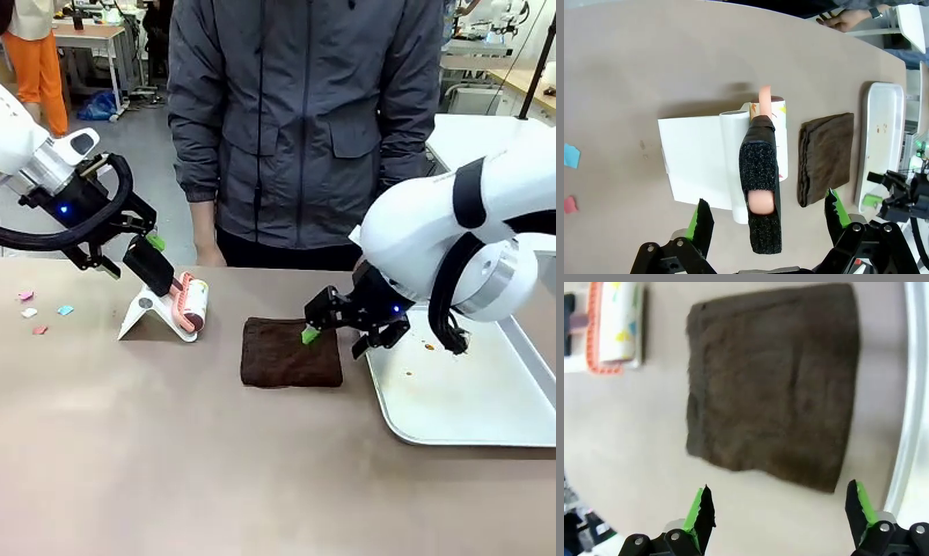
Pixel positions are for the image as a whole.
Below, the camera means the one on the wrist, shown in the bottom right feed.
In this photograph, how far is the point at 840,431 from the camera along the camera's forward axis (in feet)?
0.597

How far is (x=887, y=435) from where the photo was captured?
0.166 meters

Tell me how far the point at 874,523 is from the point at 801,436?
117mm

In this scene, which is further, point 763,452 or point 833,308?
point 763,452

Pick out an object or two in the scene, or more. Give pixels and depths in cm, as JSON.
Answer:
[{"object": "cloth", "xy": [774, 378], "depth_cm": 20.0}]

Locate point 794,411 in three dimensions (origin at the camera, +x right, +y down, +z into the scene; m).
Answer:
(0.038, -0.006, 0.197)

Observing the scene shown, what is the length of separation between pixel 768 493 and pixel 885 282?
20.8 centimetres

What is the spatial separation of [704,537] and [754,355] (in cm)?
15.0

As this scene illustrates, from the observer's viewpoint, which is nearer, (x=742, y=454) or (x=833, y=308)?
(x=833, y=308)

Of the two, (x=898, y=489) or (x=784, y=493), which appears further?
(x=784, y=493)

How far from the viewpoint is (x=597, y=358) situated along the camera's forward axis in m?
0.245

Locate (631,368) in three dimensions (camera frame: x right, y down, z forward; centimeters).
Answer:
(-15.3, -6.8, 30.6)

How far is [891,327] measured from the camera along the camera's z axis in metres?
0.151

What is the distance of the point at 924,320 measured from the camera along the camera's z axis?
0.133 meters

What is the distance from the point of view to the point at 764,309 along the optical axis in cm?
19.2

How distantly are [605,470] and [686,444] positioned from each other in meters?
0.255

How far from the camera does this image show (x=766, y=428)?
21.1 centimetres

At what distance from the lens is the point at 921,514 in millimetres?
157
